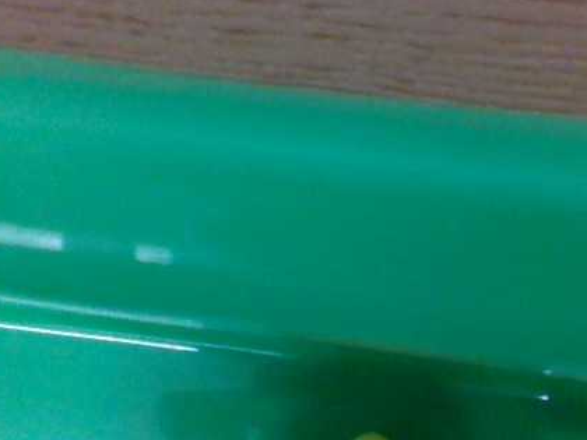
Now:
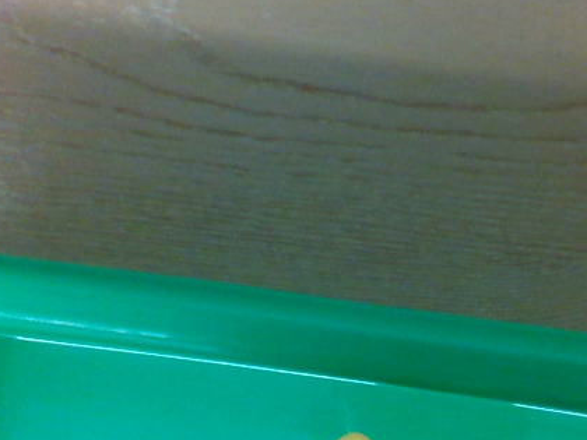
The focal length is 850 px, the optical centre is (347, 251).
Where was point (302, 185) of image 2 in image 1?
[239, 50]
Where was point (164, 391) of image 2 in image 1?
[15, 384]
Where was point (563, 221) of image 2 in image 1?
out of view
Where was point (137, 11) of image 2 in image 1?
out of view
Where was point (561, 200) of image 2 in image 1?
out of view
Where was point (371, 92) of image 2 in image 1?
out of view
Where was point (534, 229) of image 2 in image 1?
out of view
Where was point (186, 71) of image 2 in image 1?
out of view
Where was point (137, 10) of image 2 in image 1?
out of view
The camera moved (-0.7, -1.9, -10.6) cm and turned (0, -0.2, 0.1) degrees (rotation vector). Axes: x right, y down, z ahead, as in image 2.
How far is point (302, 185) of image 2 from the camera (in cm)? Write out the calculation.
In image 1: (239, 50)
Lens distortion: small
Without the rotation = (239, 50) rotated by (0, 0.2, -0.1) degrees = (242, 50)
Disparity in y = 50 - 185 = -135 px
Pixels from centre = 50 - 251 = -201 px
Depth = (focal length × move down - pixels from centre × move ahead) / disparity = (850 × (-1.9) - (-201) × (-10.6)) / (-135) = (-1615 - 2130.6) / (-135) = -3745.6 / (-135) = 27.7 cm
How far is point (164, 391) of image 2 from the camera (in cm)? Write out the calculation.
In image 1: (15, 384)
Lens distortion: small
Without the rotation = (15, 384) rotated by (0, 0.2, -0.1) degrees = (19, 384)
Disparity in x = 19 - 164 = -145 px
Pixels from centre = 19 - 347 = -328 px
Depth = (focal length × move right - pixels from centre × move ahead) / disparity = (850 × (-0.7) - (-328) × (-10.6)) / (-145) = (-595 - 3476.8) / (-145) = -4071.8 / (-145) = 28.1 cm
